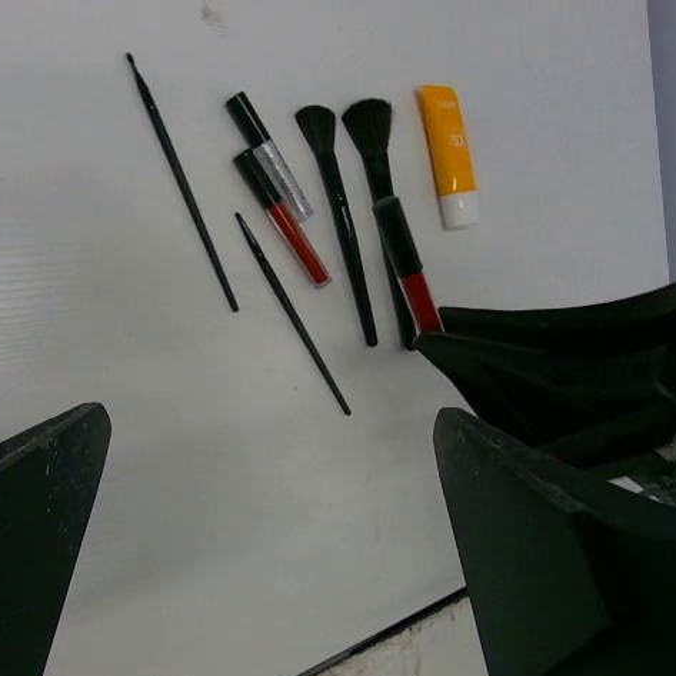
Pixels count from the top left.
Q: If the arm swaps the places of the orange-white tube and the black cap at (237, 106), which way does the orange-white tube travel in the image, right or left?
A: Left
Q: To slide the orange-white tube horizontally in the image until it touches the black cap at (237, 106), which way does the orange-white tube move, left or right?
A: Left
